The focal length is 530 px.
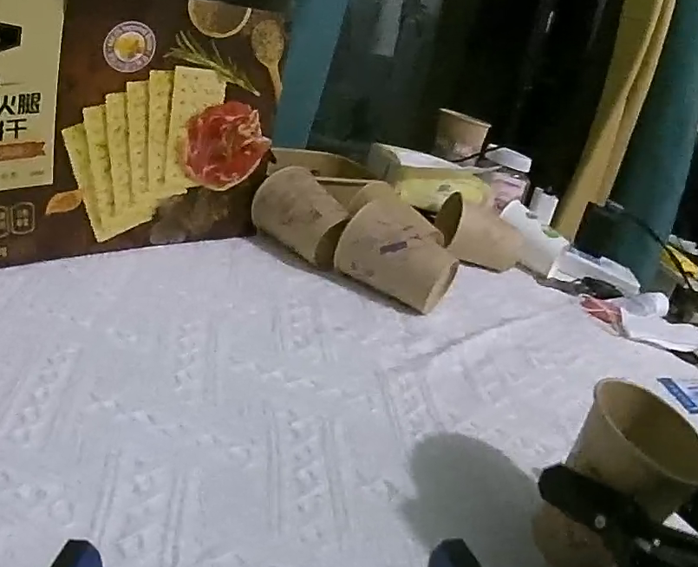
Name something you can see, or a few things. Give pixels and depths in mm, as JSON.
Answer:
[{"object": "white tablecloth", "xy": [182, 423], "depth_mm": 251}]

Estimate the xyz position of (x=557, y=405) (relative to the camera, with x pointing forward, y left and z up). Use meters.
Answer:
(0.370, -0.158, -0.082)

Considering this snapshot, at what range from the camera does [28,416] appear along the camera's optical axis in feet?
0.731

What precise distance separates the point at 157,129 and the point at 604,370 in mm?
432

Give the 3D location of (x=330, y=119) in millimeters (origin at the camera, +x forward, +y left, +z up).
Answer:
(1398, 36, 447)

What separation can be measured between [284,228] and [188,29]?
0.623 ft

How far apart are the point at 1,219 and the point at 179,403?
21.2 cm

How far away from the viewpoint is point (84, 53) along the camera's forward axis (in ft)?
1.060

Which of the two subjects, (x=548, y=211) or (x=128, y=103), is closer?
(x=128, y=103)

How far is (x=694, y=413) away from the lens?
43.5cm

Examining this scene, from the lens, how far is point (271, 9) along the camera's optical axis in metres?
0.412

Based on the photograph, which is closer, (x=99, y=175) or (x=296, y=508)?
(x=296, y=508)

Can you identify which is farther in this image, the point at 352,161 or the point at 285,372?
the point at 352,161

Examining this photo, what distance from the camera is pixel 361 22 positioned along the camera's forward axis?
1338 millimetres

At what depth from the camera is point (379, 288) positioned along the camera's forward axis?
1.438 feet

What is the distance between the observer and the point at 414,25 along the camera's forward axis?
1.304 metres

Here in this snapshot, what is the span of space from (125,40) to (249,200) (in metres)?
0.191

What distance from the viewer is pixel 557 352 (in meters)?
0.449
